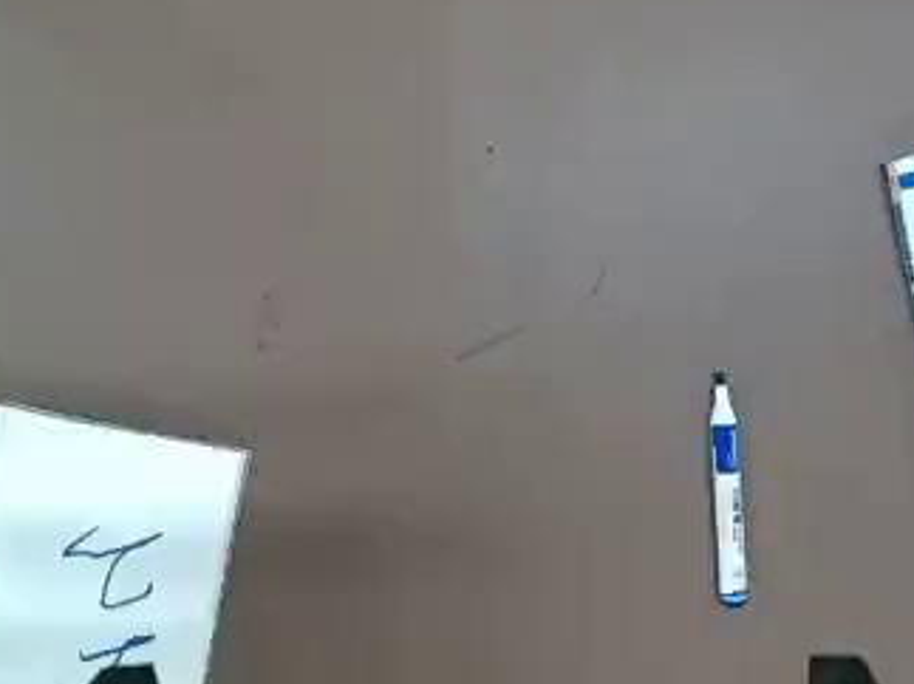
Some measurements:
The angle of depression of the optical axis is 84 degrees.
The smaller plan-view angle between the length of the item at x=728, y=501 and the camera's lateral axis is 88 degrees.
